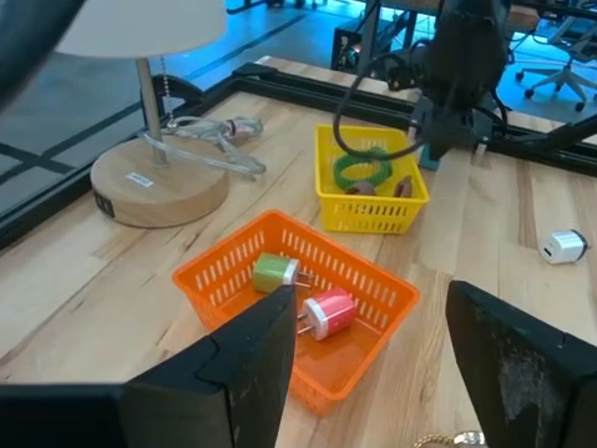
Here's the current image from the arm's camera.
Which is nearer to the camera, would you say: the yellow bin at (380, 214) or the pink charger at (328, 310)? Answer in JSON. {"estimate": "pink charger"}
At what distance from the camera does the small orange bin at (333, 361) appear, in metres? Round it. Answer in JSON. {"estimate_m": 0.32}
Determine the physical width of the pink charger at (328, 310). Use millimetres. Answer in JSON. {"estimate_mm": 41}
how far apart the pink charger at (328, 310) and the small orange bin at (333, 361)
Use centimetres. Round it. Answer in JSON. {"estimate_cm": 4}
